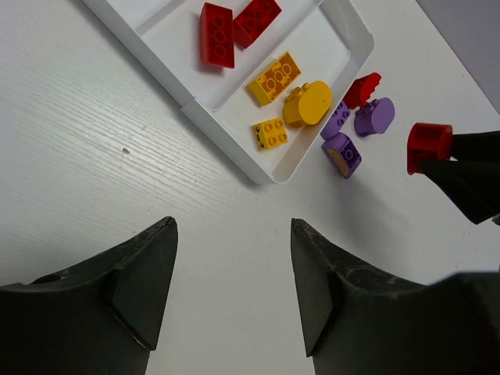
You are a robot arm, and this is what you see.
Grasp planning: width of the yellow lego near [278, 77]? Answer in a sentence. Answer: The physical width of the yellow lego near [278, 77] comes out to 30mm.
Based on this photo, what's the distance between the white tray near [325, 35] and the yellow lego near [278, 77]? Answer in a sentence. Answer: Going straight from the white tray near [325, 35] to the yellow lego near [278, 77] covers 128mm.
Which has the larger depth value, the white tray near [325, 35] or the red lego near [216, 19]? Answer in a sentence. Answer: Measured from the camera, the farther of the white tray near [325, 35] and the red lego near [216, 19] is the white tray.
